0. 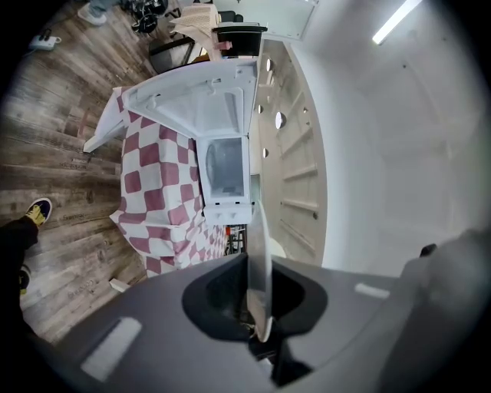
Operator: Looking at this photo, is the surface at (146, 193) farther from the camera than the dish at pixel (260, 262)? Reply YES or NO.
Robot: YES
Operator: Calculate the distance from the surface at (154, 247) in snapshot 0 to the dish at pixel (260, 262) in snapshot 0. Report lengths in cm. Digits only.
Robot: 43.6
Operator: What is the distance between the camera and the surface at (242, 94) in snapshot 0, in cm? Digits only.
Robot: 18.1
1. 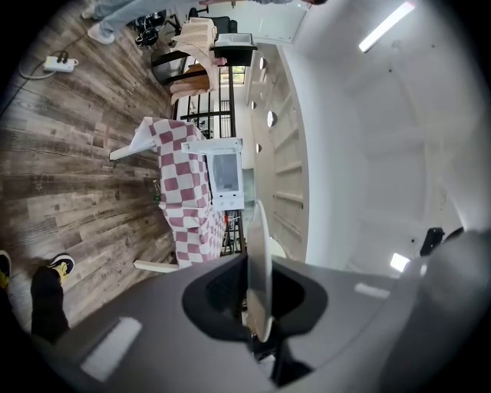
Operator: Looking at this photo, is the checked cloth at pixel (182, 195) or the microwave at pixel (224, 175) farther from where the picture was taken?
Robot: microwave
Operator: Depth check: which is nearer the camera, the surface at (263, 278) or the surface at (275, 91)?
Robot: surface at (263, 278)
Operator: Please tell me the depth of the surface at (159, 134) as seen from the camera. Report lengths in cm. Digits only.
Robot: 56.1
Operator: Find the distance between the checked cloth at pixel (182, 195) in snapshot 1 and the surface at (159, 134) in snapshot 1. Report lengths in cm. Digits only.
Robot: 41.7
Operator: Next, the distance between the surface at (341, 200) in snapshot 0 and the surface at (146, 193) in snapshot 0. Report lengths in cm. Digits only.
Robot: 220.2
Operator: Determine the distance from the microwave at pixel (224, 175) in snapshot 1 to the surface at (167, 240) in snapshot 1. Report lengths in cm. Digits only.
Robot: 130.1
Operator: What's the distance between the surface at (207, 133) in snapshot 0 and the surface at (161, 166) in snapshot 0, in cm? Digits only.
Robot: 23.3
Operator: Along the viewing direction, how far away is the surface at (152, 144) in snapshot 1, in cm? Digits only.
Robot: 60.3
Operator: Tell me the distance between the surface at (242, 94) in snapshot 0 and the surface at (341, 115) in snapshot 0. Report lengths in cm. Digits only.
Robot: 242.1
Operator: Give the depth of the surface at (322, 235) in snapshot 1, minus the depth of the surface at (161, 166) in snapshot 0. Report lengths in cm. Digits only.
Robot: 171.9
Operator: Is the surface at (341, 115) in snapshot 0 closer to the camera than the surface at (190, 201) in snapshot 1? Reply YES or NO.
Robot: NO
